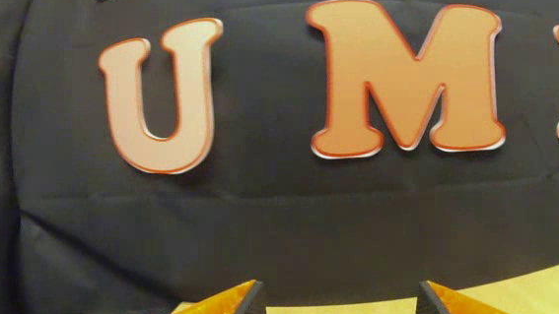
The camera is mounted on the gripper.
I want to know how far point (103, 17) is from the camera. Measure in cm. Approximately 58.0 centimetres.
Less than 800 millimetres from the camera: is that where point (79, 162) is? Yes.
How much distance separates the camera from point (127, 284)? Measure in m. 0.700 metres or so.
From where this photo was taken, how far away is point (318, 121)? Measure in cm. It's roughly 55.1 centimetres from the lens.
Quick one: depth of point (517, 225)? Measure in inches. Estimated at 21.3 inches.
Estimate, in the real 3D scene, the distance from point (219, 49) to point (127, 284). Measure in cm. They're about 68.0 centimetres apart.
